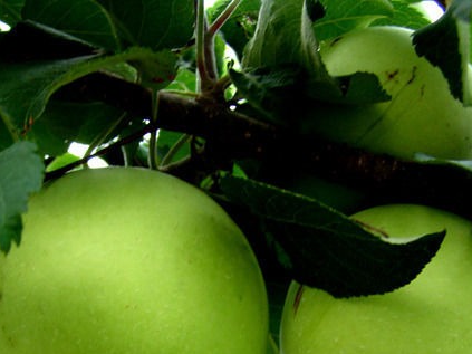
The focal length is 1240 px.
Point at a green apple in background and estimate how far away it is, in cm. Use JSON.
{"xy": [121, 317], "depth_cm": 31.4}
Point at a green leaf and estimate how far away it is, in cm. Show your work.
Location: (330, 244)
Edges: (221, 188), (413, 277)
Apparent size = sqrt((413 - 221)^2 + (277 - 188)^2) = 212 px
Physical size: about 5.6 cm
Depth = focal length * physical size / apparent size = 1240 * 5.6 / 212 = 32.8 cm
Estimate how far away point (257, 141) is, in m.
0.361
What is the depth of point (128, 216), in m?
0.325
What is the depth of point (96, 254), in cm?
31.7
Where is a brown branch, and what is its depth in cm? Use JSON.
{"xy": [310, 154], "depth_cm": 36.2}
